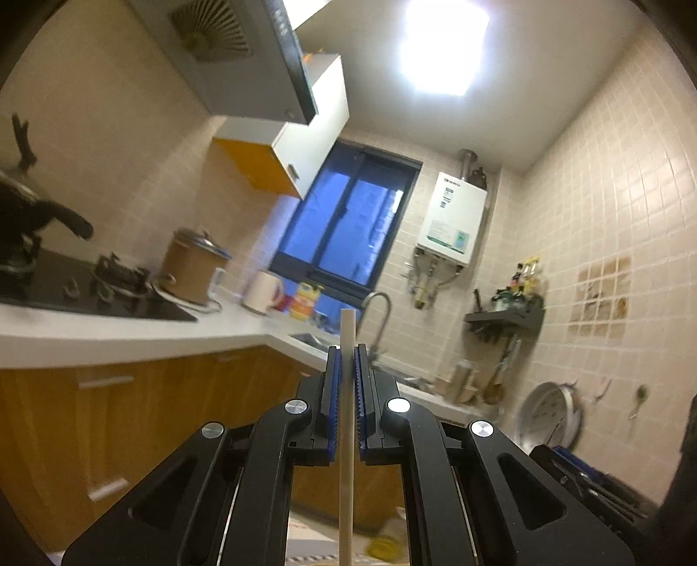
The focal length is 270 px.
**Question:** How far back from the lens is the point at 318,126?
**Answer:** 121.0cm

**Question:** What is the distance between the camera and the point at 526,126?
**Answer:** 108.9cm

**Question:** Which of these is closer to the viewer: the point at 252,231 or the point at 363,210?
**Answer:** the point at 252,231

